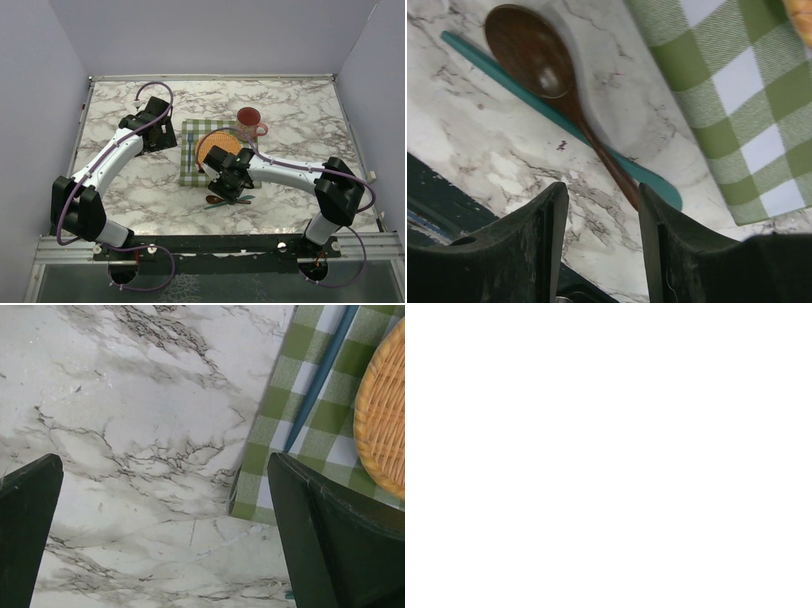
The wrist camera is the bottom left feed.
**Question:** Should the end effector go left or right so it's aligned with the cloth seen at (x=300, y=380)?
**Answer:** My answer: right.

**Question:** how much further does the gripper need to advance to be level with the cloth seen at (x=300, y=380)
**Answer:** About 10.8cm along the axis.

